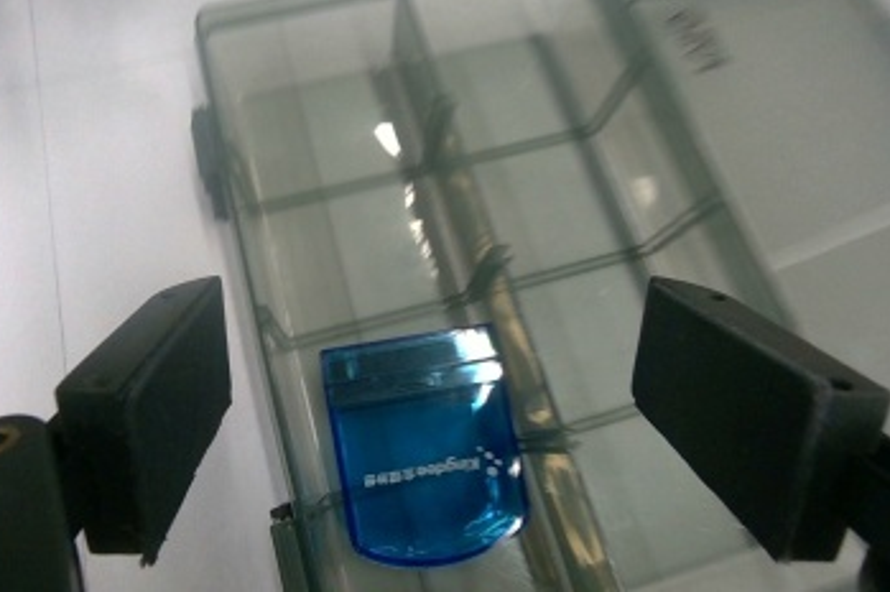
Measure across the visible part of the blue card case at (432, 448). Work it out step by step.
True size ≈ 4.7 cm
Endpoints: (339, 465), (514, 435)
Size in the image = sqrt((514 - 339)^2 + (465 - 435)^2) = 178 px
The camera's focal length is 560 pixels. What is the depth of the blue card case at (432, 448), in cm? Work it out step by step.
Distance from the camera = focal length * true size / size in the image = 560 * 4.7 / 178 = 14.8 cm
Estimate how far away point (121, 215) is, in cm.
18.9
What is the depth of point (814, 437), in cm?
6.5
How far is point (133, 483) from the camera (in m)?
0.07
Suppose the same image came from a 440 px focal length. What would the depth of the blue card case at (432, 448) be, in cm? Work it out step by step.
Distance from the camera = focal length * true size / size in the image = 440 * 4.7 / 178 = 11.6 cm
